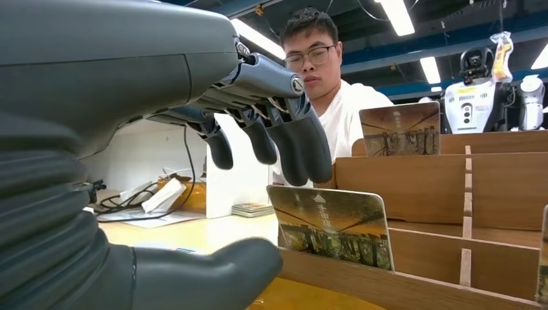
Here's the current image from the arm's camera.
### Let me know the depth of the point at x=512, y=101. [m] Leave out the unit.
1.50

